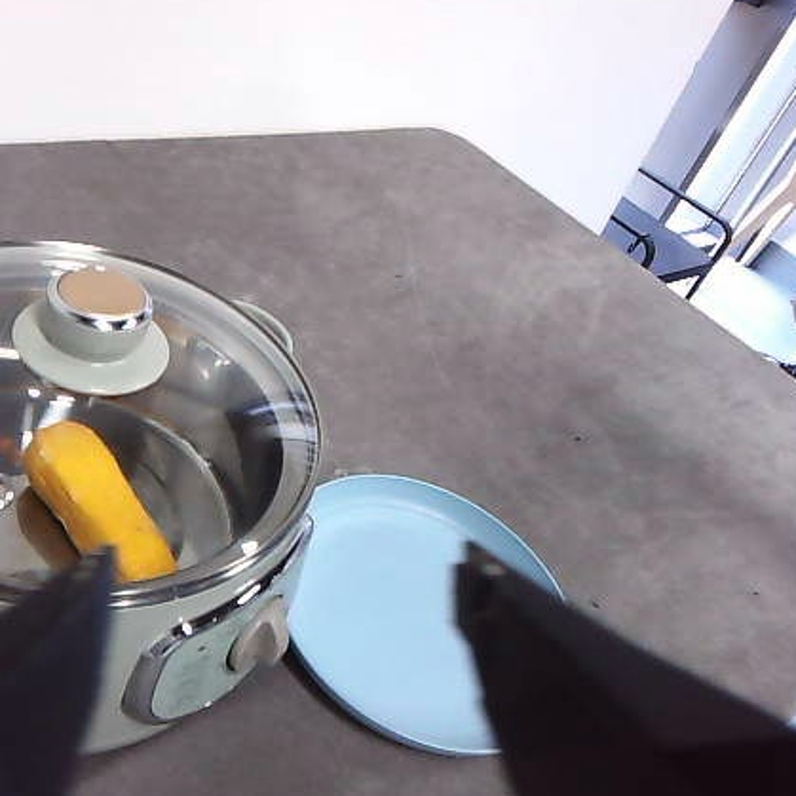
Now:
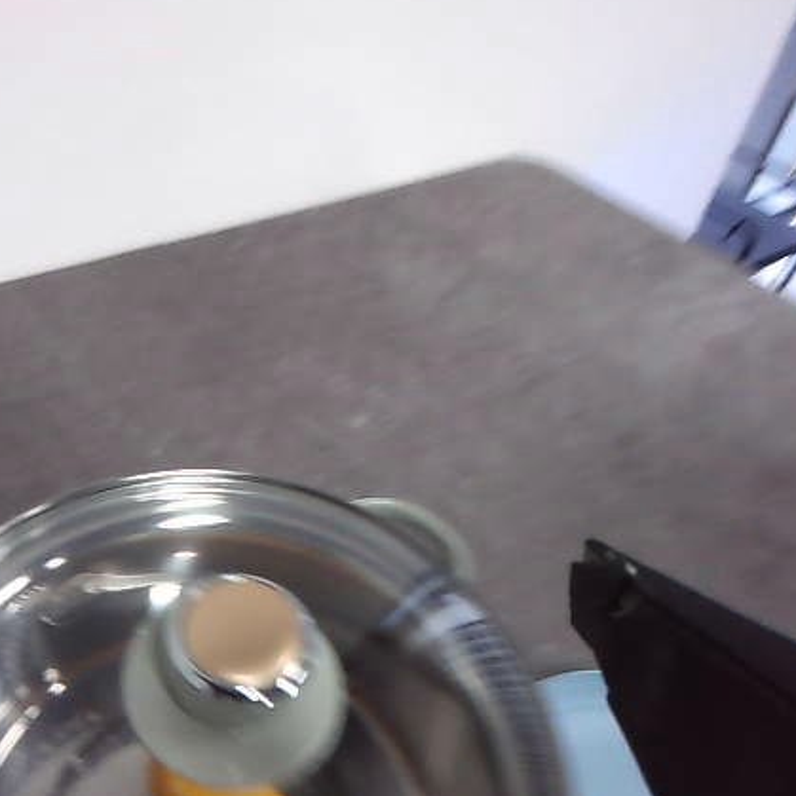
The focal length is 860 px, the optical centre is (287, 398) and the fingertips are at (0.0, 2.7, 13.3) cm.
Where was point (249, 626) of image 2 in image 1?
[107, 293]
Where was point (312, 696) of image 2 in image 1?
[142, 348]
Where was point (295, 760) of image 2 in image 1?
[125, 383]
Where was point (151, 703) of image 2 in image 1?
[31, 340]
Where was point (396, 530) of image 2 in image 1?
[243, 314]
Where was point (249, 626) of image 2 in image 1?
[107, 293]
